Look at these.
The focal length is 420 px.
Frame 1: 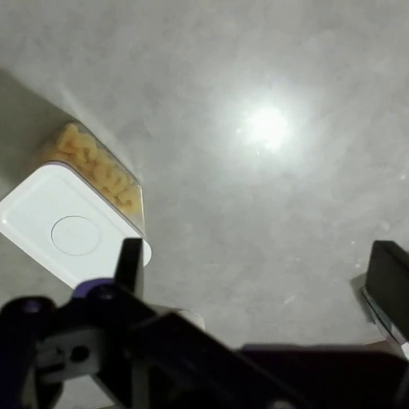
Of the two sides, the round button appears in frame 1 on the left.
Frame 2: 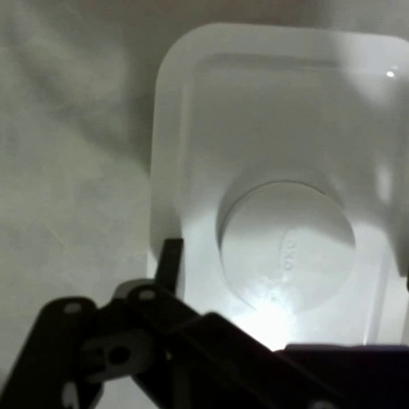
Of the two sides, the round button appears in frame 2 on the right.
